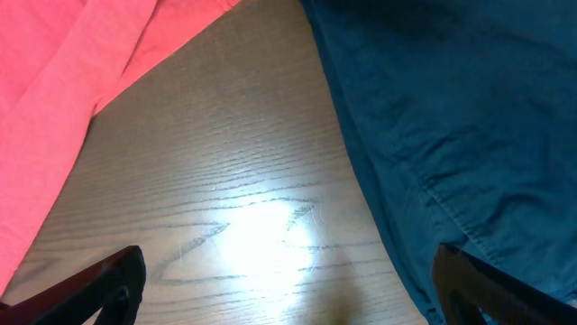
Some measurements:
### Which way is the coral-red cloth at pixel x=81, y=46 from the fingertips, left or right, and how far? Reply in plain English.
For the coral-red cloth at pixel x=81, y=46: 7.0 inches to the left.

### How long is a straight line from the fingertips to the navy cloth at pixel x=452, y=70? Reply in plain English.
8.3 inches from the fingertips.

### Report the depth value at the coral-red cloth at pixel x=81, y=46. Reply in plain English.
The camera is 9.9 inches from the coral-red cloth at pixel x=81, y=46.

